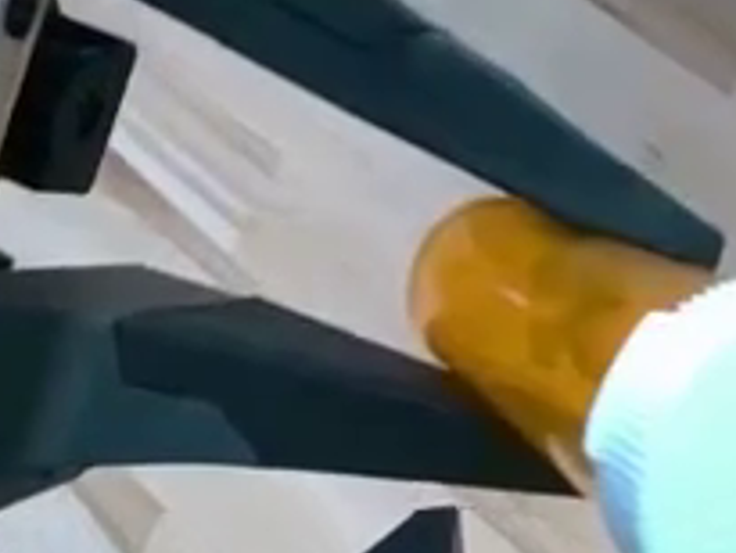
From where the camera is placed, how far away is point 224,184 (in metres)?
0.391

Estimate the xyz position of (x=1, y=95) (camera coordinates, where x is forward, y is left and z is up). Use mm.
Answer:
(129, 37, 19)

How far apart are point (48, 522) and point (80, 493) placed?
23 millimetres

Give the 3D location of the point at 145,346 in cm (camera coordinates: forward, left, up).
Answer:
(12.8, 2.3, -0.8)

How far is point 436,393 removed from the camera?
123 mm

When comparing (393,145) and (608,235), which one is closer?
(608,235)

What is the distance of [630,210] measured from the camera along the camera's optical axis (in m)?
0.114

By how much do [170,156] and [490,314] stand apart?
0.303m

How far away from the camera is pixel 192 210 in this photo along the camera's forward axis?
15.77 inches

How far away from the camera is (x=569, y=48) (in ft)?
1.010

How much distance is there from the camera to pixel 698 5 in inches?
11.20

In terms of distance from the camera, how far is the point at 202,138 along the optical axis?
1.300 ft

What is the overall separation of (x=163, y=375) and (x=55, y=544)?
1.168 feet

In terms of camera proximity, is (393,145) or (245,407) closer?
(245,407)

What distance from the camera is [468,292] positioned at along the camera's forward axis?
120 millimetres

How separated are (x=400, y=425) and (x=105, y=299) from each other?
0.035 metres

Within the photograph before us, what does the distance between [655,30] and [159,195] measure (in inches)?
7.39

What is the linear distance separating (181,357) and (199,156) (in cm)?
27.6

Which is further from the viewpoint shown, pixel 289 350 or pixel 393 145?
pixel 393 145

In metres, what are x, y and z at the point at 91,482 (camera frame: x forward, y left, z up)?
(0.443, 0.099, -0.076)

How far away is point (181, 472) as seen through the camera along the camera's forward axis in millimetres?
411
